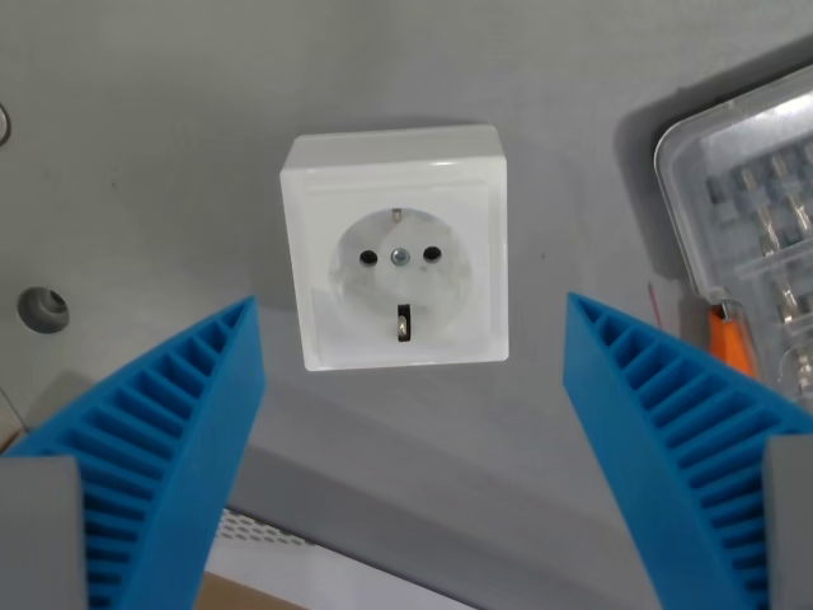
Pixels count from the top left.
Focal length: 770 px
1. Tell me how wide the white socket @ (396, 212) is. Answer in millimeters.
60 mm.
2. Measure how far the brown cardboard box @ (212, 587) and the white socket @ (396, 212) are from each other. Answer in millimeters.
148 mm.
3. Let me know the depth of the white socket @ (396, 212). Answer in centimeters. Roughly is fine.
22 cm.
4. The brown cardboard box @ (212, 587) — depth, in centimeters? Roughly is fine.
27 cm.
